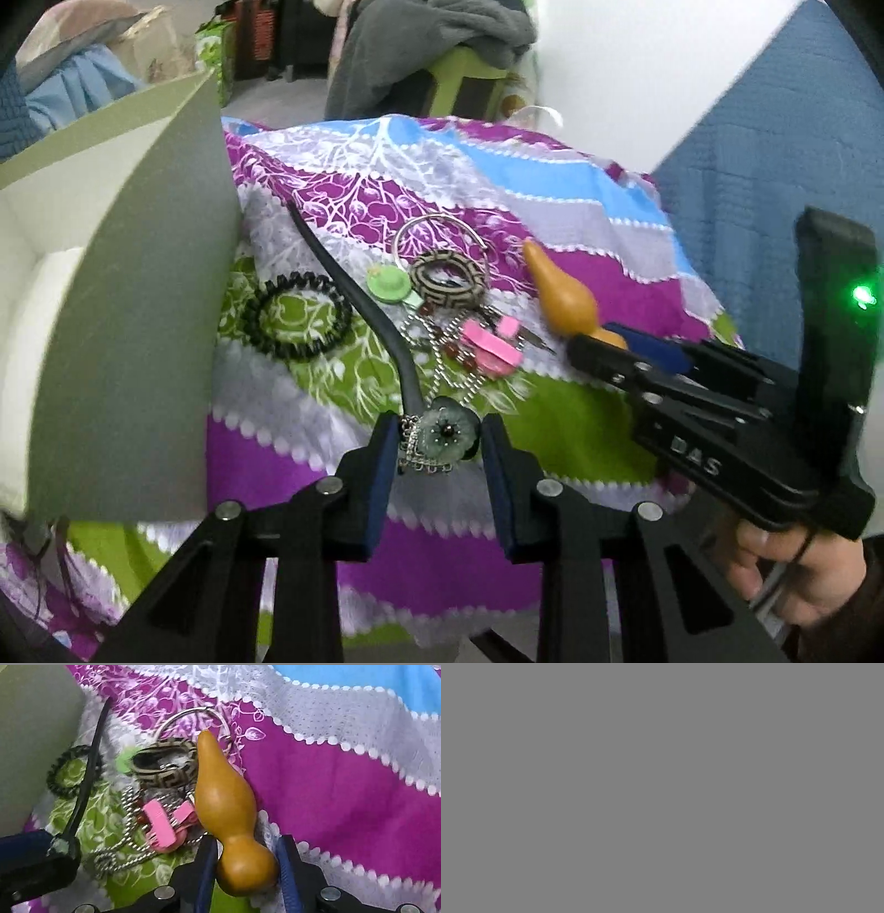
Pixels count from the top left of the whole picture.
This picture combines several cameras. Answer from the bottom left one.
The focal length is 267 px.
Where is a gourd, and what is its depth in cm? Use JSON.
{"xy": [233, 819], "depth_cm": 11.5}
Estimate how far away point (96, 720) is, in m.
0.210
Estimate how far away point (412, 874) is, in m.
0.110
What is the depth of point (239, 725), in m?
0.171
